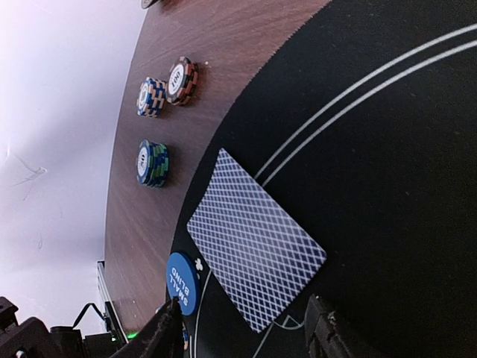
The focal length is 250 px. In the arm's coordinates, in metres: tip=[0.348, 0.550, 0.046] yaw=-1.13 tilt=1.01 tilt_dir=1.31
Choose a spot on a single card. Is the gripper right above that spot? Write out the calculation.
Single card: at (255, 239)
Spot straight below the gripper: (282, 300)
Offset right in the image ≈ -0.016 m
Offset up in the image ≈ 0.029 m
Image right, in the arm's axes = (cos(yaw), sin(yaw)) = (cos(-1.13), sin(-1.13)) = (0.427, -0.904)
Image up, in the arm's axes = (-sin(yaw), cos(yaw)) = (0.904, 0.427)
Move = offset right · image right + offset up · image up = -0.016 · (0.427, -0.904) + 0.029 · (0.904, 0.427) = (0.019, 0.027) m
New position = tip + move = (0.348, 0.550) + (0.019, 0.027) = (0.367, 0.577) m
Length of the move = √(0.019² + 0.027²) = 0.033 m
Lined up (within 0.02 m)? 0.033 ≥ 0.02, so no
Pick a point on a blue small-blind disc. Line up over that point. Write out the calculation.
Blue small-blind disc: at (182, 283)
Spot straight below the gripper: (282, 300)
Offset right in the image ≈ -0.091 m
Offset up in the image ≈ -0.009 m, ignoring height (the point only appears above the landing spot because of the viewpoint)
Image right, in the arm's axes = (cos(yaw), sin(yaw)) = (cos(-1.13), sin(-1.13)) = (0.427, -0.904)
Image up, in the arm's axes = (-sin(yaw), cos(yaw)) = (0.904, 0.427)
Move = offset right · image right + offset up · image up = -0.091 · (0.427, -0.904) + (-0.009) · (0.904, 0.427) = (-0.047, 0.078) m
New position = tip + move = (0.348, 0.550) + (-0.047, 0.078) = (0.301, 0.628) m
Length of the move = √((-0.047)² + 0.078²) = 0.091 m
Lined up already (within 0.02 m)? 0.091 ≥ 0.02, so no
